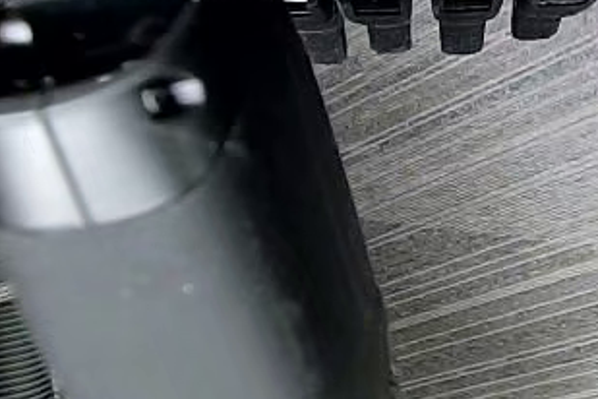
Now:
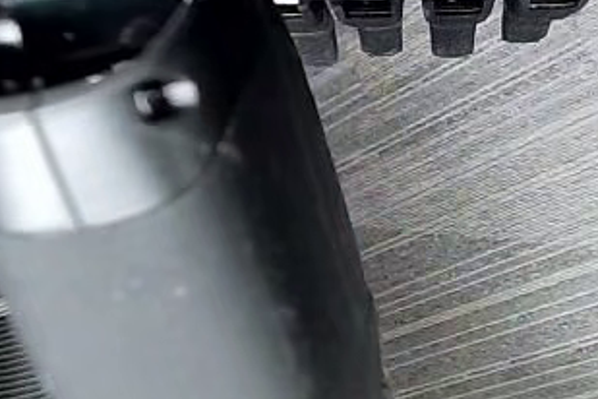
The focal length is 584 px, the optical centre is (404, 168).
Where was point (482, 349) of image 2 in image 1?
[479, 345]
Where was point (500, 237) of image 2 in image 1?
[501, 233]
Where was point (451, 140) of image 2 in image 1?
[454, 134]
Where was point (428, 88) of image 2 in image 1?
[432, 80]
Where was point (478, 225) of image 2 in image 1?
[479, 221]
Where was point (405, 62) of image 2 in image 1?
[410, 54]
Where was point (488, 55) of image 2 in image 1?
[495, 49]
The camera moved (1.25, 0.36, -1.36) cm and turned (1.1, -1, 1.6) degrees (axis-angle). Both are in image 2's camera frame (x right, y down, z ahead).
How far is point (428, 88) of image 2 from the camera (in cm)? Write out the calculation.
Same point in image 1: (432, 80)
Lens distortion: small
Without the rotation = (432, 80) rotated by (-1.1, 1, -1.6) degrees = (440, 90)
Shift in x = 440 − 428 = 12 px
Pixels from centre = 440 − 404 = 36 px
Depth = (focal length × move right − pixels from centre × move ahead) / shift = (584 × 1.25 − 36 × (-1.36)) / 12 = (730 − (-48.96)) / 12 = 778.96 / 12 = 64.9 cm
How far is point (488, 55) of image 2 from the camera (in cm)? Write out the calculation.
Same point in image 1: (495, 49)
Lens distortion: small
Without the rotation = (495, 49) rotated by (-1.1, 1, -1.6) degrees = (502, 58)
Shift in x = 502 − 488 = 14 px
Pixels from centre = 502 − 404 = 98 px
Depth = (focal length × move right − pixels from centre × move ahead) / shift = (584 × 1.25 − 98 × (-1.36)) / 14 = (730 − (-133.28)) / 14 = 863.28 / 14 = 61.7 cm
